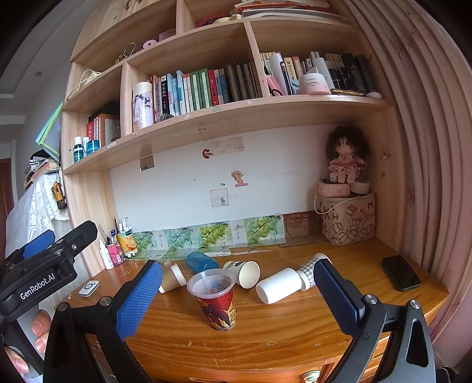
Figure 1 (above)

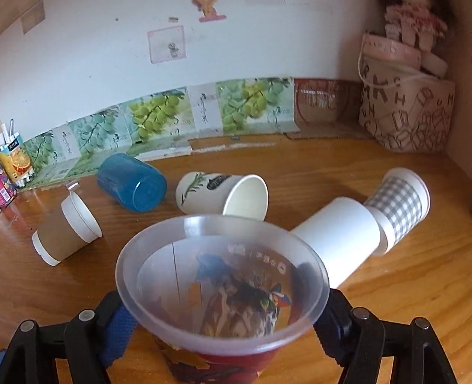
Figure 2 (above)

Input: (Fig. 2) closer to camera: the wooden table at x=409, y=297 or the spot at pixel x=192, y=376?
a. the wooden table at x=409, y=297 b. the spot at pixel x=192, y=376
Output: b
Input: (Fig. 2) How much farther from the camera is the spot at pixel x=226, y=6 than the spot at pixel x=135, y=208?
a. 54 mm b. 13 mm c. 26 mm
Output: a
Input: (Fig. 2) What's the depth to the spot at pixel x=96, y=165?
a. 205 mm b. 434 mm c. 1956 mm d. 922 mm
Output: b
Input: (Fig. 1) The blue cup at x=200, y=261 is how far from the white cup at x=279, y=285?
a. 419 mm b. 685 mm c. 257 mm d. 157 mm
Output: c
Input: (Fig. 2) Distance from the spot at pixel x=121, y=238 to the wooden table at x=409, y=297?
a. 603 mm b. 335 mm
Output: b
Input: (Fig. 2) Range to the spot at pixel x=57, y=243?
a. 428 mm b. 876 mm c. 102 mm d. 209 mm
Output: d
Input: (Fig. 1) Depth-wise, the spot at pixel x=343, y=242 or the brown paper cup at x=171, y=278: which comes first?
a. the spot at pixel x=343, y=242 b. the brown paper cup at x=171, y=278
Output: b
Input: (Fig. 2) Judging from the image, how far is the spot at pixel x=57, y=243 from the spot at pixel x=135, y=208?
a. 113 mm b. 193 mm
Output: a
